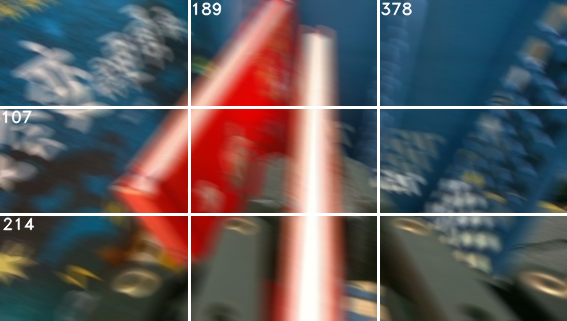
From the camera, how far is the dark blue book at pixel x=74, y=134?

14.3 centimeters

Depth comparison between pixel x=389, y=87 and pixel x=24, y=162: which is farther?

pixel x=389, y=87

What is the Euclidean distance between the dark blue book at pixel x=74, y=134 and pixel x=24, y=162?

2.5 centimeters

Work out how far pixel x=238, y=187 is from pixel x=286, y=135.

8.4 centimeters

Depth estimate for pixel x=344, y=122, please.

27.1 centimeters

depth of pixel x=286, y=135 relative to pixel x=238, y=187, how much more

7.6 centimeters

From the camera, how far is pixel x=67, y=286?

14.6 centimeters

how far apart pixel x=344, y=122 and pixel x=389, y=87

10.9 centimeters

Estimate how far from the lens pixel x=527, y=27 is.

18.0 centimeters

